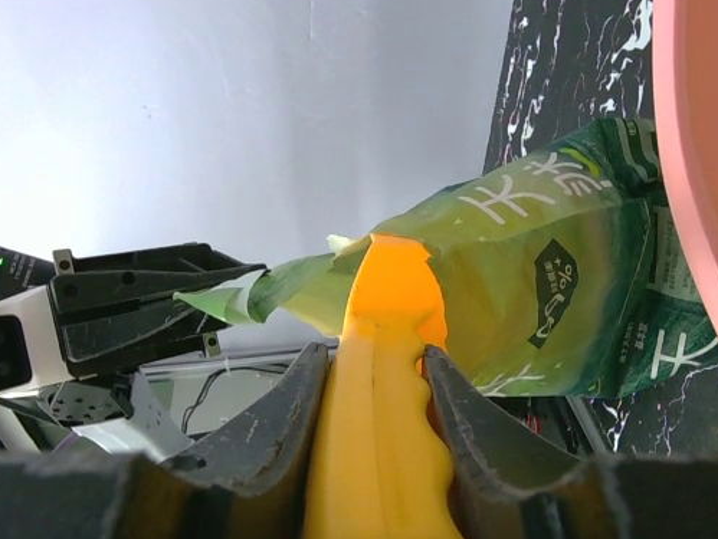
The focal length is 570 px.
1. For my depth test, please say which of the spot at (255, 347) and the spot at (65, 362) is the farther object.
spot at (255, 347)
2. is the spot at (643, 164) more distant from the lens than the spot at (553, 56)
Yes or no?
No.
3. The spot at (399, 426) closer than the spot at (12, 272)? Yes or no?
Yes.
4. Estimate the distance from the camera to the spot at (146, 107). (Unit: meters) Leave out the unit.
0.676
